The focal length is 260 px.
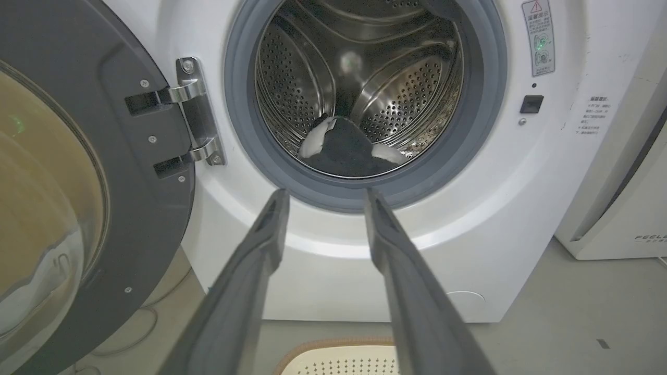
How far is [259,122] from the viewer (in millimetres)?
400

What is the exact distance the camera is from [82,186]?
23.4 cm

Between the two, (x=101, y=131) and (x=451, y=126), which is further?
(x=451, y=126)

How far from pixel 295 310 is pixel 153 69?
48.8 cm

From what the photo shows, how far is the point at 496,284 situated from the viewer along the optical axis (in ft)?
1.492

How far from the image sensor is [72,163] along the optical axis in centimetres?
22.4

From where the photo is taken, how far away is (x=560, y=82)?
0.285 m

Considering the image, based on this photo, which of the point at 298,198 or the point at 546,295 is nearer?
the point at 298,198

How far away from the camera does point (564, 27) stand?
25.6cm

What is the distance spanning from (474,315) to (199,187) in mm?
575

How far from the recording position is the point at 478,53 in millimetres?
285

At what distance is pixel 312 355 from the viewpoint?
0.397 m

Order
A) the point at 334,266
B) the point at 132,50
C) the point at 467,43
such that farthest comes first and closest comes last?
the point at 334,266, the point at 467,43, the point at 132,50

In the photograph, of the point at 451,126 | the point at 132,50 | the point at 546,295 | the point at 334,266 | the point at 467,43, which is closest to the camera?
the point at 132,50

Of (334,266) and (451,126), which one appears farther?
(334,266)

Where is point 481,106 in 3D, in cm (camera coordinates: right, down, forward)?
(18.7, -9.3, 30.9)

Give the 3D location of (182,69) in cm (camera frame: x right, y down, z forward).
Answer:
(-17.6, -13.4, 30.2)

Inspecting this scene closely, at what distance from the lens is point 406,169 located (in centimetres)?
42.7

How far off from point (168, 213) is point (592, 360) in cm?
81.5

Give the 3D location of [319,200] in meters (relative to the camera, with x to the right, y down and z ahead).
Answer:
(-0.017, 0.031, 0.401)

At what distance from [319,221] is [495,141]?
281 mm

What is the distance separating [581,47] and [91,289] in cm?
61.0

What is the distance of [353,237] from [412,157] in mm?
173
